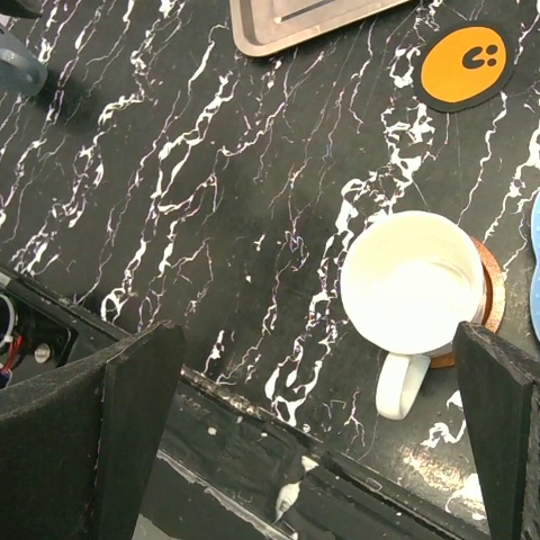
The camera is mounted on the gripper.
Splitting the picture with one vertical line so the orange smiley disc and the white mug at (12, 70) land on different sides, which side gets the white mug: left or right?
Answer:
left
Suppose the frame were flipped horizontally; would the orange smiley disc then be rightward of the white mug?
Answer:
no
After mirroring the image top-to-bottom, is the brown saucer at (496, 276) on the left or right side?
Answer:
right
